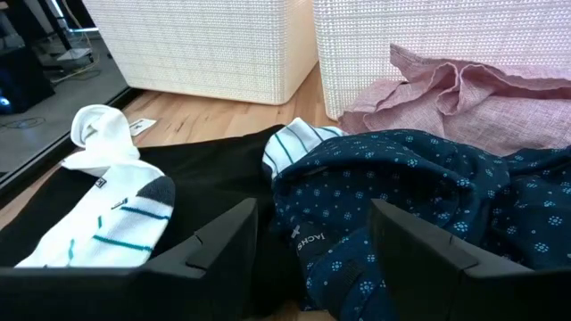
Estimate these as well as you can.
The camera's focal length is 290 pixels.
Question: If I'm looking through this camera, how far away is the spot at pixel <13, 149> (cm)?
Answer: The camera depth at the spot at pixel <13, 149> is 219.7 cm.

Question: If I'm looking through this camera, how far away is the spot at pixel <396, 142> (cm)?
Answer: The camera depth at the spot at pixel <396, 142> is 21.7 cm.

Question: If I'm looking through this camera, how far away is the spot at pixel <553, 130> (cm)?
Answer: The camera depth at the spot at pixel <553, 130> is 23.3 cm.

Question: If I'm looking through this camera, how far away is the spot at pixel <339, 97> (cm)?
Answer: The camera depth at the spot at pixel <339, 97> is 38.8 cm.

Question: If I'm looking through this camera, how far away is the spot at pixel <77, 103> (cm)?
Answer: The camera depth at the spot at pixel <77, 103> is 278.2 cm.

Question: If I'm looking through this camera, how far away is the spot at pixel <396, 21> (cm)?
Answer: The camera depth at the spot at pixel <396, 21> is 30.6 cm.

